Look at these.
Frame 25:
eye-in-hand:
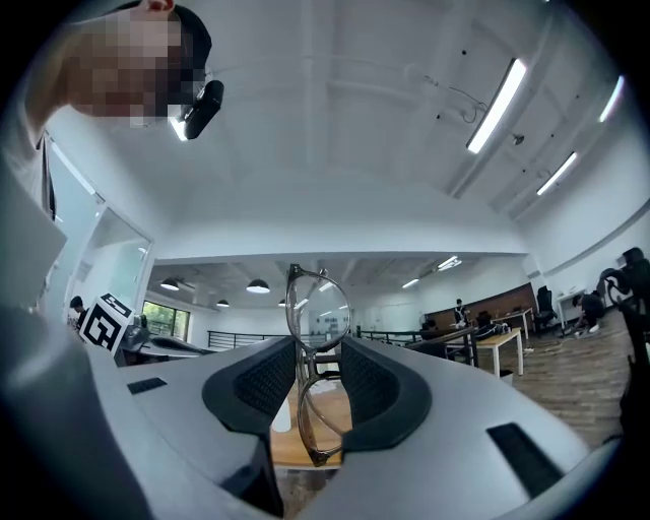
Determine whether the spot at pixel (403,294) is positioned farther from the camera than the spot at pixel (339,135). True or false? true
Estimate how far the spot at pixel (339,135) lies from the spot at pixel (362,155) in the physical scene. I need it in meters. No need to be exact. 0.5 m
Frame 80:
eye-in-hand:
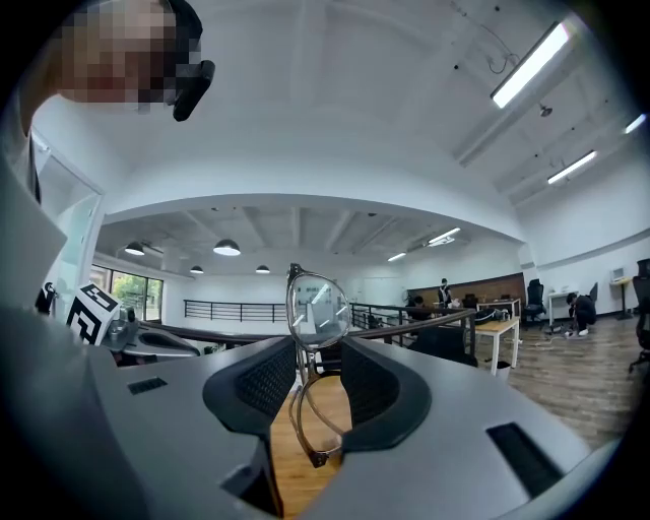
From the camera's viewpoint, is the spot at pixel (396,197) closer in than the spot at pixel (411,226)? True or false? true
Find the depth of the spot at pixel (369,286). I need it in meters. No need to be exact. 7.2 m
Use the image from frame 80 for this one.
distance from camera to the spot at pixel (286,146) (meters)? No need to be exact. 1.4 m
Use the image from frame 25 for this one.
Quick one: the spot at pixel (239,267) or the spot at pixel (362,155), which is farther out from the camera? the spot at pixel (239,267)
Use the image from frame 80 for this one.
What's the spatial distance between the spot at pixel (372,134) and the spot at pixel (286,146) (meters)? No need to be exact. 1.2 m
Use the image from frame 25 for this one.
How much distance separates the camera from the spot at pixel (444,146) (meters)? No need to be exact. 1.8 m
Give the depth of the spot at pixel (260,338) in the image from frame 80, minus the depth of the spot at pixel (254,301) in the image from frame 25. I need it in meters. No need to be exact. -5.7 m
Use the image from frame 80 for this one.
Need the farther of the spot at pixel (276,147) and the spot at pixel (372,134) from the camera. the spot at pixel (372,134)
